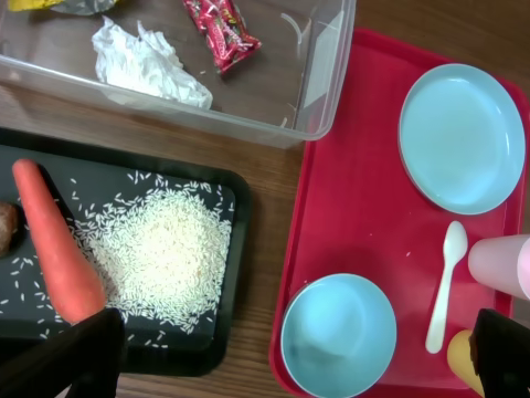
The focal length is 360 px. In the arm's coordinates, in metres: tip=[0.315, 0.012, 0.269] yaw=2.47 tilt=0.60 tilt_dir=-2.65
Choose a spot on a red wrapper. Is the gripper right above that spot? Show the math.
Red wrapper: at (219, 21)
Where the gripper would land: (228, 257)
Offset right in the image ≈ -0.018 m
Offset up in the image ≈ 0.231 m
Image right, in the arm's axes = (cos(yaw), sin(yaw)) = (cos(2.47), sin(2.47)) = (-0.783, 0.622)
Image up, in the arm's axes = (-sin(yaw), cos(yaw)) = (-0.622, -0.783)
Move = offset right * image right + offset up * image up = -0.018 * (-0.783, 0.622) + 0.231 * (-0.622, -0.783) = (-0.130, -0.192) m
New position = tip + move = (0.315, 0.012) + (-0.130, -0.192) = (0.185, -0.180) m
Distance to move = sqrt((-0.130)^2 + (-0.192)^2) = 0.232 m
Lined up (within 0.02 m)? 0.232 >= 0.02, so no
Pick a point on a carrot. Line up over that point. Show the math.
Carrot: at (74, 286)
Where the gripper would land: (228, 257)
Offset right in the image ≈ -0.126 m
Offset up in the image ≈ -0.021 m
Image right, in the arm's axes = (cos(yaw), sin(yaw)) = (cos(2.47), sin(2.47)) = (-0.783, 0.622)
Image up, in the arm's axes = (-sin(yaw), cos(yaw)) = (-0.622, -0.783)
Move = offset right * image right + offset up * image up = -0.126 * (-0.783, 0.622) + (-0.021) * (-0.622, -0.783) = (0.112, -0.062) m
New position = tip + move = (0.315, 0.012) + (0.112, -0.062) = (0.427, -0.050) m
Distance to move = sqrt(0.112^2 + (-0.062)^2) = 0.128 m
Lined up before moving (within 0.02 m)? 0.128 >= 0.02, so no
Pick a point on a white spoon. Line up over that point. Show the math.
White spoon: at (457, 239)
Where the gripper would land: (228, 257)
Offset right in the image ≈ 0.274 m
Offset up in the image ≈ 0.020 m
Image right, in the arm's axes = (cos(yaw), sin(yaw)) = (cos(2.47), sin(2.47)) = (-0.783, 0.622)
Image up, in the arm's axes = (-sin(yaw), cos(yaw)) = (-0.622, -0.783)
Move = offset right * image right + offset up * image up = 0.274 * (-0.783, 0.622) + 0.020 * (-0.622, -0.783) = (-0.227, 0.155) m
New position = tip + move = (0.315, 0.012) + (-0.227, 0.155) = (0.088, 0.167) m
Distance to move = sqrt((-0.227)^2 + 0.155^2) = 0.275 m
Lined up before moving (within 0.02 m)? 0.275 >= 0.02, so no
